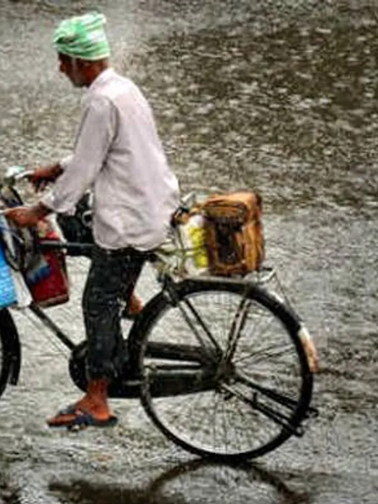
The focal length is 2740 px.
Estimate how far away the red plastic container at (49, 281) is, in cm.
1196.1
